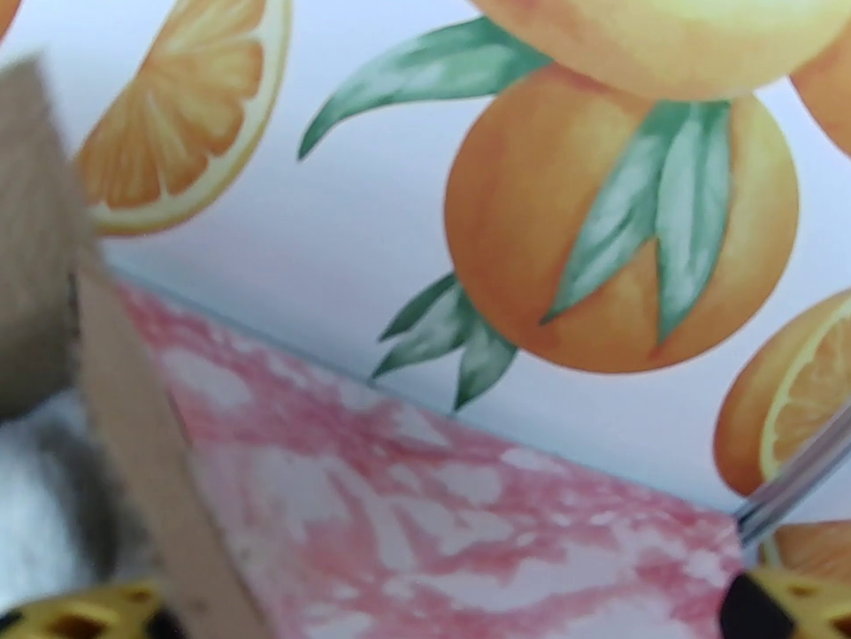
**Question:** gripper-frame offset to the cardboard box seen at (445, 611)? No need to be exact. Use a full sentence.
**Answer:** Move the gripper 2 cm left, 26 cm down and 18 cm forward.

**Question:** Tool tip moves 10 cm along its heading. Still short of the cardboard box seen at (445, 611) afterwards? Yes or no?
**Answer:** Yes.

